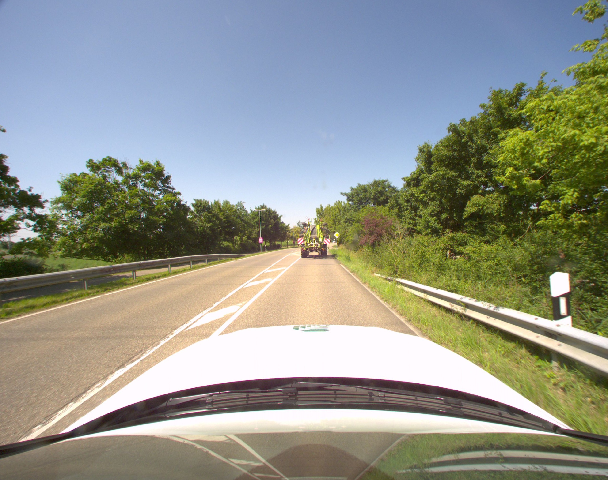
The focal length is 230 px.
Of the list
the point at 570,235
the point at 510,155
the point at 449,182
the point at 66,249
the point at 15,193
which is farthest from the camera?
the point at 66,249

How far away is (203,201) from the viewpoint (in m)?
28.2

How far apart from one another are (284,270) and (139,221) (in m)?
16.5

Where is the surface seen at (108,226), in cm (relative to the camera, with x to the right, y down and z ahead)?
(-1324, -82, 1506)

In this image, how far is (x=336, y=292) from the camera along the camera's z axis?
21.5 feet

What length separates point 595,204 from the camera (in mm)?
3910

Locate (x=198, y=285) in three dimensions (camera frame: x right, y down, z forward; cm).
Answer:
(-391, 165, 813)

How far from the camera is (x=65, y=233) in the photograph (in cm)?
1526

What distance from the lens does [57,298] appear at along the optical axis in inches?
248

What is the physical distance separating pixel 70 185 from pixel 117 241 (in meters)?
5.04

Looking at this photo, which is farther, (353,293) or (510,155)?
(353,293)

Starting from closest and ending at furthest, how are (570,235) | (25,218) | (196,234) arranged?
(570,235), (25,218), (196,234)

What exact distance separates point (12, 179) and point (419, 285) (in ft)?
52.3

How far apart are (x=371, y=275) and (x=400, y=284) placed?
1853 mm

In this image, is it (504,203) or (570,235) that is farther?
(504,203)

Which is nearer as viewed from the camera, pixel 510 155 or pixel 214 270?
pixel 510 155

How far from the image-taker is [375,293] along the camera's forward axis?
6.36m

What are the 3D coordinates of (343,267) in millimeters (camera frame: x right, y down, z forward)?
(1950, 1530, 12443)

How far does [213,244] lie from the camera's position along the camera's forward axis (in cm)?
2925

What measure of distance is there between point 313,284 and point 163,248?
2360cm

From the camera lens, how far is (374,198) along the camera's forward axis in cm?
2771

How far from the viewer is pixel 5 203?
369 inches

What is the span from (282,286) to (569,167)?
272 inches
